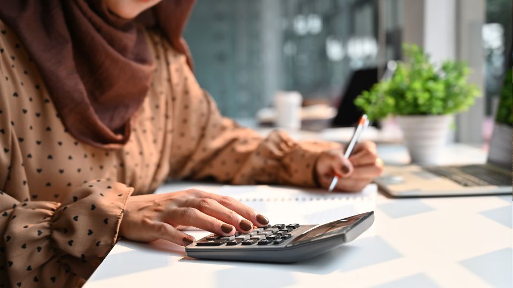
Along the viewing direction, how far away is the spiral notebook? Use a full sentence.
The z-distance from the camera to the spiral notebook is 94.2 cm.
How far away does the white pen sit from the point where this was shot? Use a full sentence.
The camera is separated from the white pen by 100.9 cm.
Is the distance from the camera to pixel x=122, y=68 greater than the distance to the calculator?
yes
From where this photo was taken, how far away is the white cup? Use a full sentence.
The camera is separated from the white cup by 203.6 cm.
